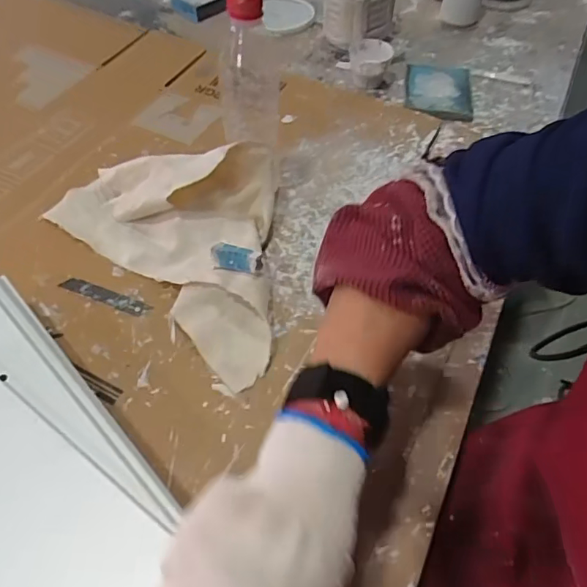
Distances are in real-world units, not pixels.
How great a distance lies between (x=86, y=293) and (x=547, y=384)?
3.948 ft

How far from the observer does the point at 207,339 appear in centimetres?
48.4

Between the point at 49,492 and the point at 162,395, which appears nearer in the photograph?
the point at 49,492

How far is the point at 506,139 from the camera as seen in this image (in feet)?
1.009

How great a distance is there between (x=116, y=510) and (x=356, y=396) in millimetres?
182

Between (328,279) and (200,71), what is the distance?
1.812 ft

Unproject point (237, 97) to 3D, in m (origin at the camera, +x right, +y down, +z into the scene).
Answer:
(-0.057, -0.200, 0.526)

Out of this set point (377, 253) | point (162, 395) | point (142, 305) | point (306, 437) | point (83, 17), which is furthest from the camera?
point (83, 17)

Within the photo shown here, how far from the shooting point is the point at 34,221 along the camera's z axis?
580 millimetres

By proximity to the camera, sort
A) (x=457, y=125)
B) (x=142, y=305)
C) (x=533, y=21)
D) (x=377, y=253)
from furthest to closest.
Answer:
(x=533, y=21)
(x=457, y=125)
(x=142, y=305)
(x=377, y=253)

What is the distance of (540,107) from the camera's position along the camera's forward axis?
74.2 centimetres

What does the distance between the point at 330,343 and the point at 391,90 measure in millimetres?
586

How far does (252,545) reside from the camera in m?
0.227

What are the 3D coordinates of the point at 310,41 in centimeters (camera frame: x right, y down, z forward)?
(2.8, -41.5, 84.8)

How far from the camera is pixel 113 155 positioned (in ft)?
2.129

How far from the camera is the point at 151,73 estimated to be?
0.736 meters

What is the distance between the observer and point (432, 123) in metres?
0.702

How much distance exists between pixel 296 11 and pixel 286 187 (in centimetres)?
45.5

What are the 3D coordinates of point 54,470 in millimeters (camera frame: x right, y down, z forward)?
(-156, 116, 337)

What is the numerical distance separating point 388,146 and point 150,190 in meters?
0.315

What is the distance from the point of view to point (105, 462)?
1.097ft

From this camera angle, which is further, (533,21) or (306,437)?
(533,21)
